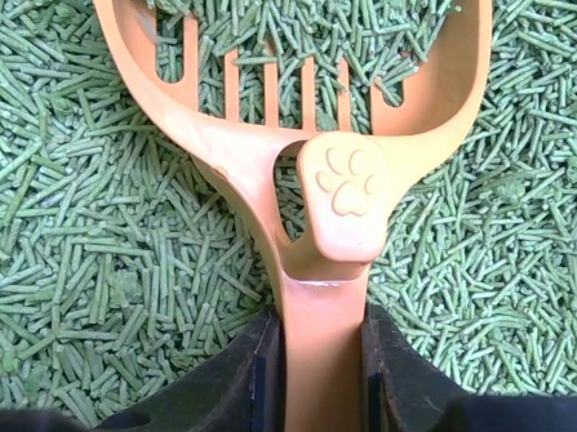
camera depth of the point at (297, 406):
12.2 centimeters
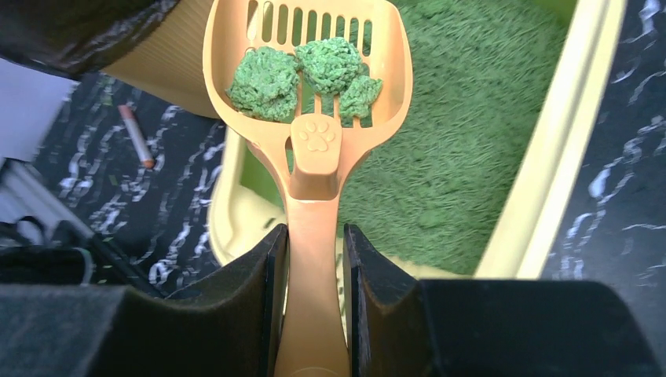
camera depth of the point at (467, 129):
32.6 centimeters
